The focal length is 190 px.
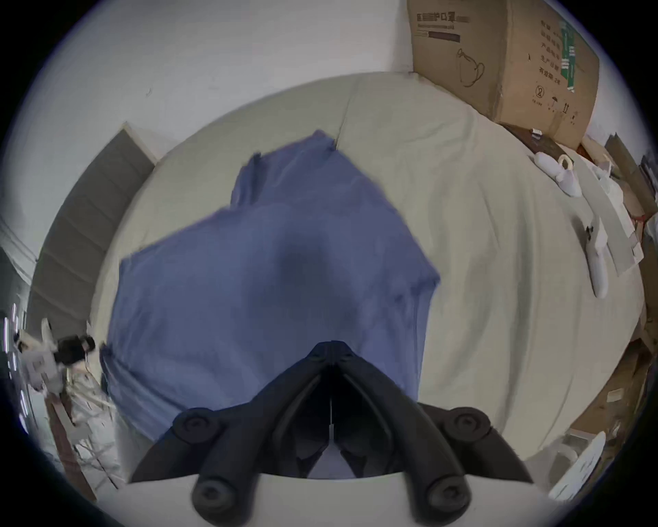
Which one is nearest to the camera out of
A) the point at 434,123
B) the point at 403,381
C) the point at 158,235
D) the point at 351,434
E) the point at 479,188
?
the point at 351,434

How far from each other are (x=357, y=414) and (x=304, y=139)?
0.42 metres

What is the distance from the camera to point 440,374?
140mm

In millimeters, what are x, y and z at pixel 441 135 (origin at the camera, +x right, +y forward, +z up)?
(209, 272, 239)

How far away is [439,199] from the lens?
0.21 metres

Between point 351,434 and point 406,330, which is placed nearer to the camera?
point 351,434

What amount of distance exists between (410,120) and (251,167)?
0.34m

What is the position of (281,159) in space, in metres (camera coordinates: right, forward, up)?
(-0.084, 0.308, 0.186)

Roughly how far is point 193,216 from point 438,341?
1.503 feet

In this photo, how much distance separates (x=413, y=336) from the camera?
6.29 inches

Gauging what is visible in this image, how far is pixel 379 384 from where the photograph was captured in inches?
2.56

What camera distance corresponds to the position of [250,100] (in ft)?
2.17

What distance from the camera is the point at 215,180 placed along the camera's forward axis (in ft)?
1.23

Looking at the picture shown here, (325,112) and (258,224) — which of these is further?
(325,112)

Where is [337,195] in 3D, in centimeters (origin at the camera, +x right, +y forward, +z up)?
(1.1, 25.0, 9.2)

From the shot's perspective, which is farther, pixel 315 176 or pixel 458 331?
pixel 315 176

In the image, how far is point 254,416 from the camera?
47 millimetres

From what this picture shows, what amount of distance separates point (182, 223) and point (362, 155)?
38.5cm

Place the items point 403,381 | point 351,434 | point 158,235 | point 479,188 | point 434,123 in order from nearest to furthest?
point 351,434 → point 403,381 → point 479,188 → point 434,123 → point 158,235

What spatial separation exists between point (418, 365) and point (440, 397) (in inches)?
1.59

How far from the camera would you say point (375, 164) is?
0.872 feet

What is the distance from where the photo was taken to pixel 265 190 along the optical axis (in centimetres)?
28.3

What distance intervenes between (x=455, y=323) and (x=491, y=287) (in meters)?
0.06
